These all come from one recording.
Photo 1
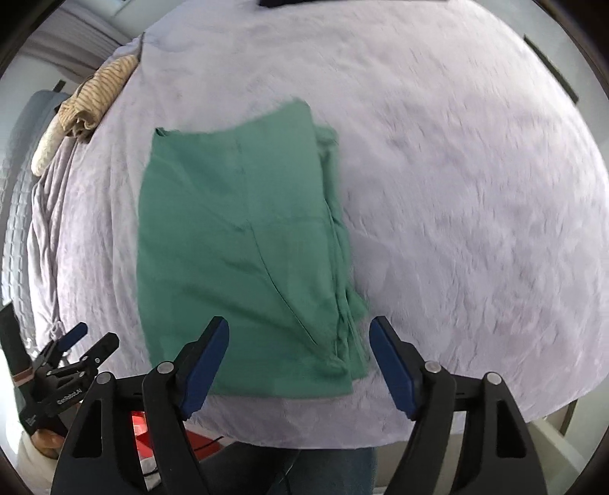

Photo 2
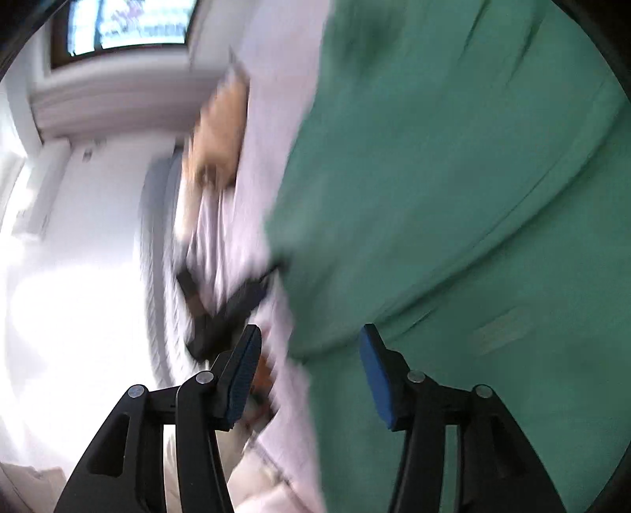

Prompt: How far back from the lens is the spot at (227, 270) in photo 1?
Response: ~225 millimeters

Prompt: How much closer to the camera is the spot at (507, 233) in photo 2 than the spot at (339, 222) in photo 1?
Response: 129 millimeters

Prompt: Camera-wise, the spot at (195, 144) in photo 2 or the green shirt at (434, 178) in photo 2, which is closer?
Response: The green shirt at (434, 178) in photo 2

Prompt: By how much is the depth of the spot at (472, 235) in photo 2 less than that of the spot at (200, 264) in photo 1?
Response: 136 millimeters

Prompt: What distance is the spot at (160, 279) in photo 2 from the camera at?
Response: ~1130 millimeters

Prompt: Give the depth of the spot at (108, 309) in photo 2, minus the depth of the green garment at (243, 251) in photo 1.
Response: 868 millimeters

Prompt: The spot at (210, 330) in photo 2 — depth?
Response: ~226 millimeters

